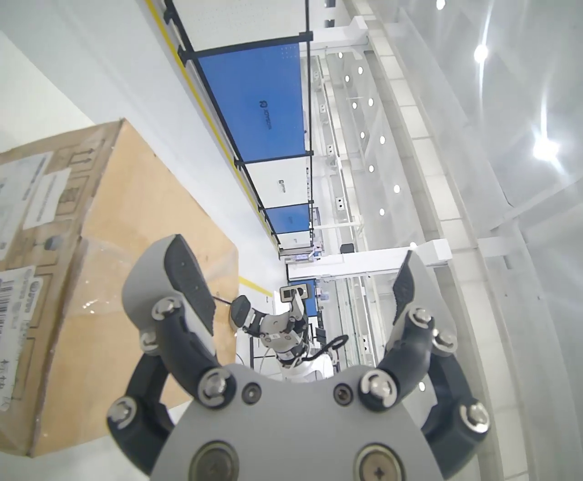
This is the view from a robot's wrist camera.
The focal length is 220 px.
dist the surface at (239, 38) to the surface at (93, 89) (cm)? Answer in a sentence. The straight-line distance between the surface at (239, 38) and the surface at (93, 89) is 136.5cm.
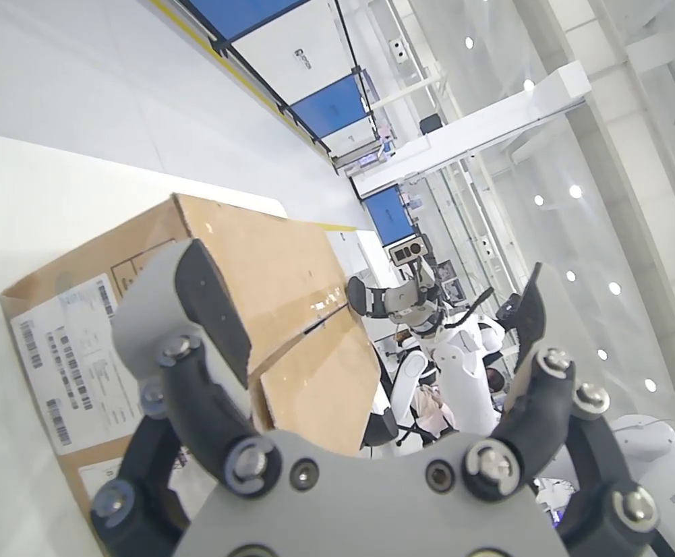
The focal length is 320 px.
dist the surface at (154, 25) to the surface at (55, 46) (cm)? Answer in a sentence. The straight-line distance between the surface at (154, 25) and the surface at (55, 46) is 99.3cm.
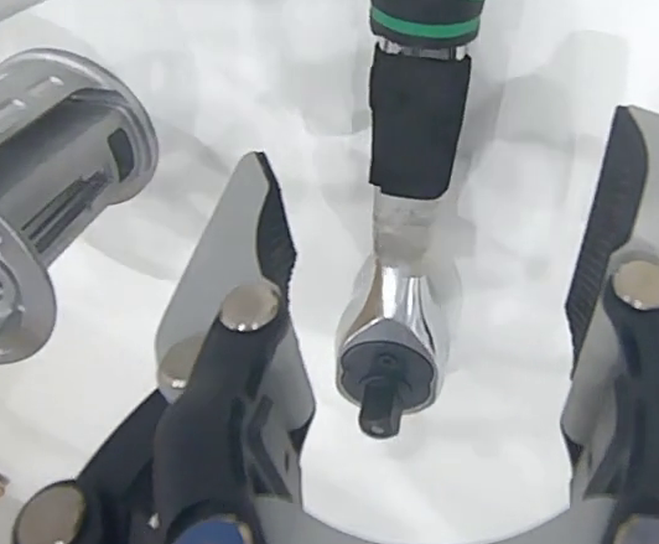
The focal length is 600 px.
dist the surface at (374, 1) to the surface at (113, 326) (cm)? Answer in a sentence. The straight-line distance between the surface at (374, 1) and the surface at (113, 326) is 15.9cm.
